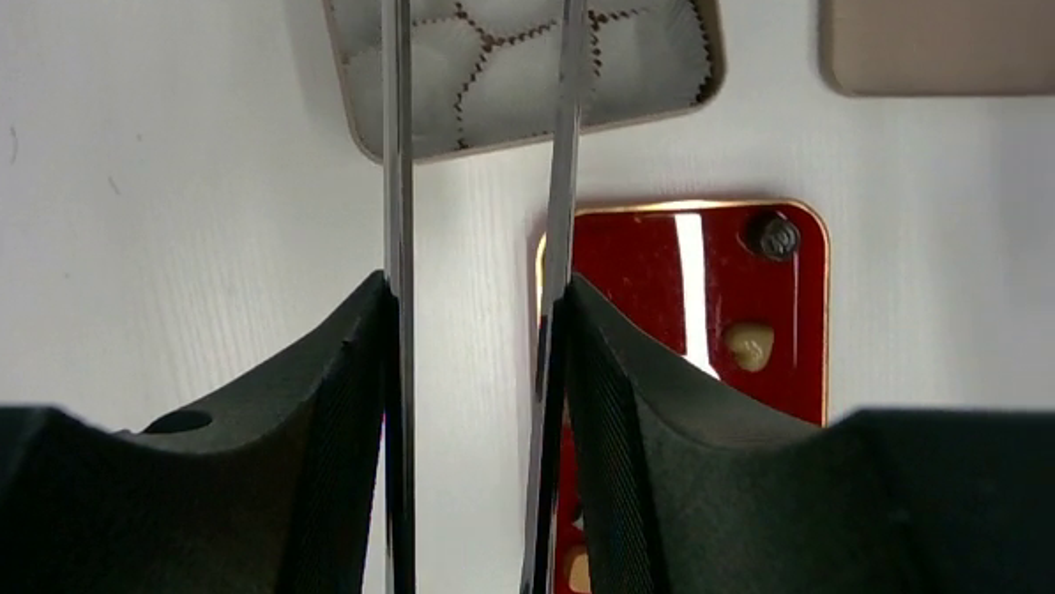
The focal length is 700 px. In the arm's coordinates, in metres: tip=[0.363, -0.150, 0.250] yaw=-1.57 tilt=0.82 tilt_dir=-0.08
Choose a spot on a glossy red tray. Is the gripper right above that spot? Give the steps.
Glossy red tray: at (698, 273)
Where the gripper would land: (440, 214)
Offset right in the image ≈ 0.150 m
Offset up in the image ≈ -0.035 m
Image right, in the arm's axes = (cos(yaw), sin(yaw)) = (cos(-1.57), sin(-1.57)) = (0.001, -1.000)
Image up, in the arm's axes = (-sin(yaw), cos(yaw)) = (1.000, 0.001)
Move = offset right × image right + offset up × image up = 0.150 × (0.001, -1.000) + (-0.035) × (1.000, 0.001) = (-0.035, -0.150) m
New position = tip + move = (0.363, -0.150) + (-0.035, -0.150) = (0.328, -0.300) m
Length of the move = √((-0.035)² + (-0.150)²) = 0.154 m
Lined up (within 0.02 m)? 0.154 ≥ 0.02, so no
